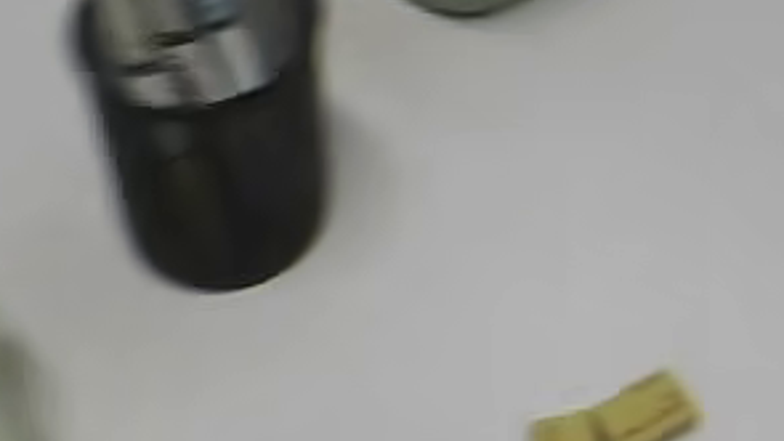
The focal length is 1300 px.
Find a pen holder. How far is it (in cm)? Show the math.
Position in the image: (221, 179)
Edge pixels: (106, 146), (315, 84)
Size in the image = sqrt((315 - 106)^2 + (146 - 84)^2) = 218 px
Physical size: about 7.2 cm
Depth = focal length * physical size / size in the image = 1300 * 7.2 / 218 = 42.9 cm
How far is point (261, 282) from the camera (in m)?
0.479
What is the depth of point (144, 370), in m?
0.458
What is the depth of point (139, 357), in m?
0.461
